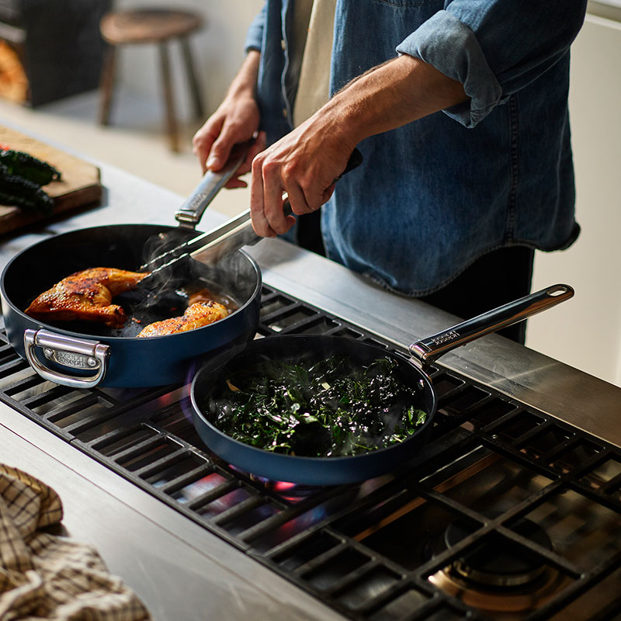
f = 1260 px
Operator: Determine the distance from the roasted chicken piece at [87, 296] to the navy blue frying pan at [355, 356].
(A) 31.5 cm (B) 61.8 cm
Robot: (A)
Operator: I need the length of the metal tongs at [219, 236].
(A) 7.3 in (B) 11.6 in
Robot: (B)
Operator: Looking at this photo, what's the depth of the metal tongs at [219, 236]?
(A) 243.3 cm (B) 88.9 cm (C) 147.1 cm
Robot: (C)
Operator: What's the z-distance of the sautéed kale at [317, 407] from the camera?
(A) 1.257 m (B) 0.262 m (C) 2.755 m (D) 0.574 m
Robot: (A)
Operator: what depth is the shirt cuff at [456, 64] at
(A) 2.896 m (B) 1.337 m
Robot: (B)
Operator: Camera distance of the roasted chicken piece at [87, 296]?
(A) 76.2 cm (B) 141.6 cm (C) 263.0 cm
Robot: (B)
